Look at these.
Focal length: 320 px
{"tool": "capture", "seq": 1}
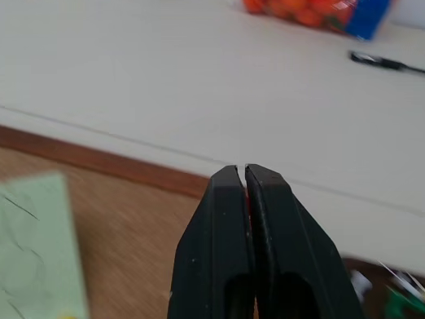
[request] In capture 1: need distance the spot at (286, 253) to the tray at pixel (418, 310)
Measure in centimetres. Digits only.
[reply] 14.8
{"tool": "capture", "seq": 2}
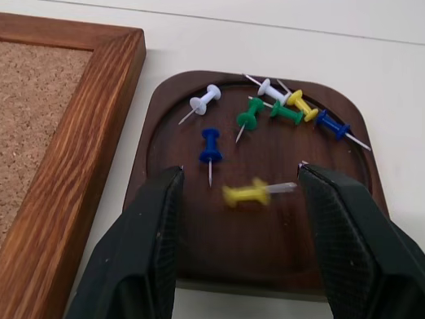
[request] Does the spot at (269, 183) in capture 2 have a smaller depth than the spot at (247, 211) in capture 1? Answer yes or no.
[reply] No.
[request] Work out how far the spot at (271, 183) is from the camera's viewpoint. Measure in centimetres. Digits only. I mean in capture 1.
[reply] 8.0
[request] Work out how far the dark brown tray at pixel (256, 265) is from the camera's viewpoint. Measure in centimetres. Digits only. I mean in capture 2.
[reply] 10.3
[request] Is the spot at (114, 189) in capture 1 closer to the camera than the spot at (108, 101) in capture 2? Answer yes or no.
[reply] No.
